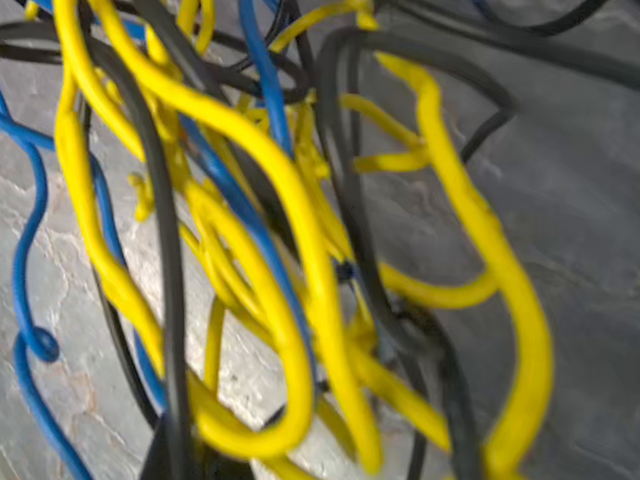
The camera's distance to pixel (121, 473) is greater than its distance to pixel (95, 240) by 4.2 inches.
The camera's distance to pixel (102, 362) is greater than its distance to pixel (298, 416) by 4.5 inches.
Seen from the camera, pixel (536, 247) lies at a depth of 6.9 inches.
